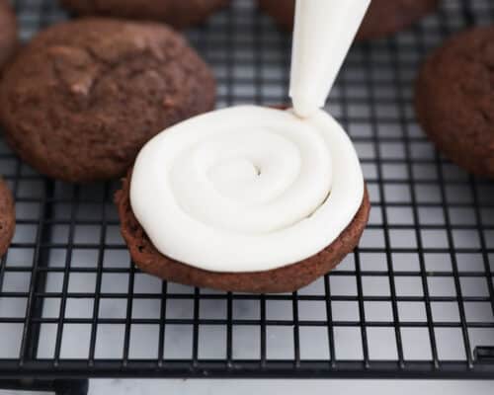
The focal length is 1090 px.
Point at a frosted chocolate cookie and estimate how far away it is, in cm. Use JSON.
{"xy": [244, 200], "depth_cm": 30.1}
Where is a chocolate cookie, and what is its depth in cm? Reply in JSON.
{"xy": [235, 279], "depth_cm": 29.4}
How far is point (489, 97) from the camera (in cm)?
33.4
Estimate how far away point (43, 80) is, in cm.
33.4
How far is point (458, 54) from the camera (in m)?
0.35
